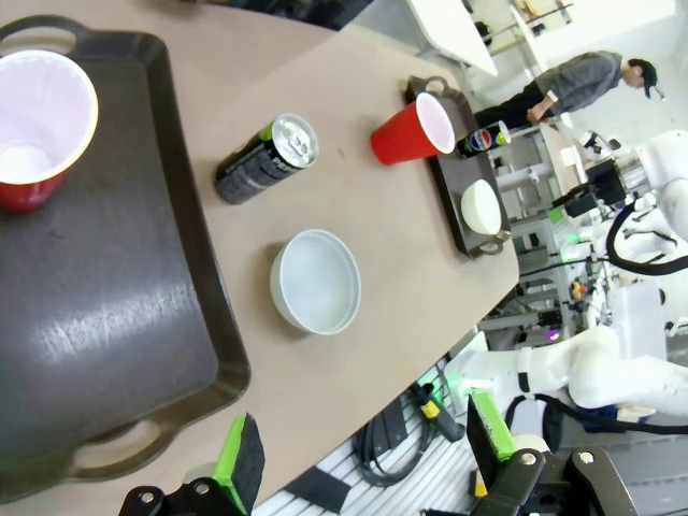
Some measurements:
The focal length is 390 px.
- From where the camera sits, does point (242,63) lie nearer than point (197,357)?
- nope
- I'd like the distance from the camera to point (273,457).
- 39.5 cm
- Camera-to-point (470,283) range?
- 75.0 cm
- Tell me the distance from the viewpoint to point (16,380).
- 22.4 cm
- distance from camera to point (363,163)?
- 60.2 cm
